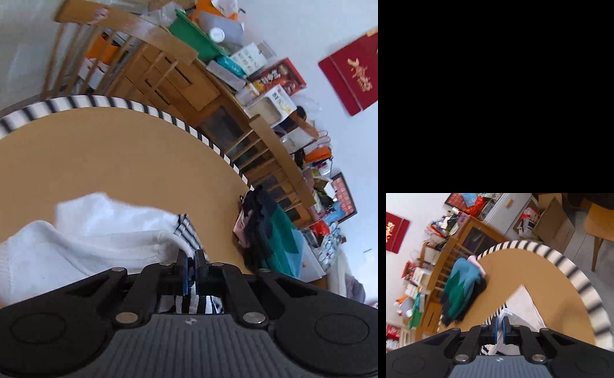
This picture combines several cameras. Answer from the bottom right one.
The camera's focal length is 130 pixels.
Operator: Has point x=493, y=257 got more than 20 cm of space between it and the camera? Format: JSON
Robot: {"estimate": true}
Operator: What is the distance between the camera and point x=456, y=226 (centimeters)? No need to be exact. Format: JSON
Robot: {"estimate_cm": 83}
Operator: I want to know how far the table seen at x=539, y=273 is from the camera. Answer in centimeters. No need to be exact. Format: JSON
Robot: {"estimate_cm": 31}
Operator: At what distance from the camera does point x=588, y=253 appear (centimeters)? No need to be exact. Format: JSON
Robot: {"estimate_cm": 87}
